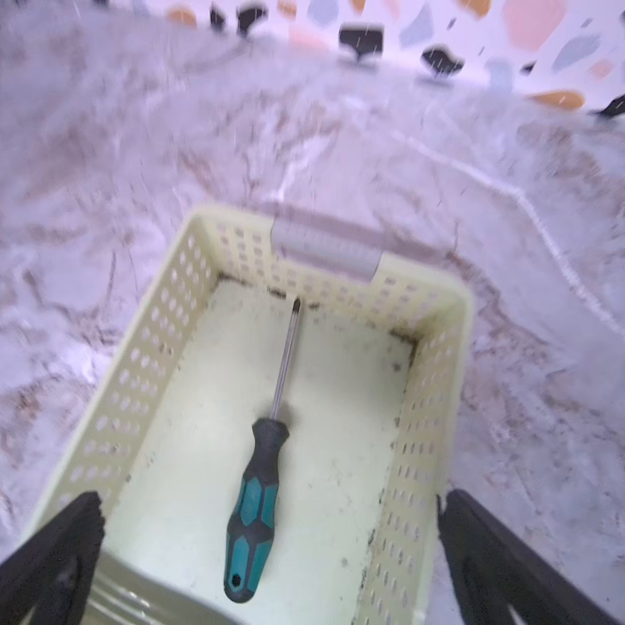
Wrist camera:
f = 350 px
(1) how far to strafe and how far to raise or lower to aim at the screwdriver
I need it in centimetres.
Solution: 1.3 cm to the left and 13.4 cm down in the end effector's frame.
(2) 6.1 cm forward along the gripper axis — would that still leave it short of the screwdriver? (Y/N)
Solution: Y
